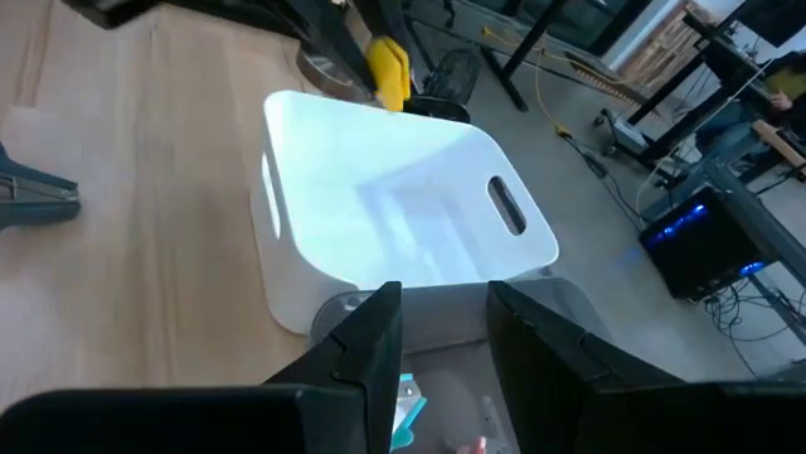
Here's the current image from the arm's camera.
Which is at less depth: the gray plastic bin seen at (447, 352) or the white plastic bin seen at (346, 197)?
The gray plastic bin
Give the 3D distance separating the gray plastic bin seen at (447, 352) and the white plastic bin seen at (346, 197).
About 5.7 inches
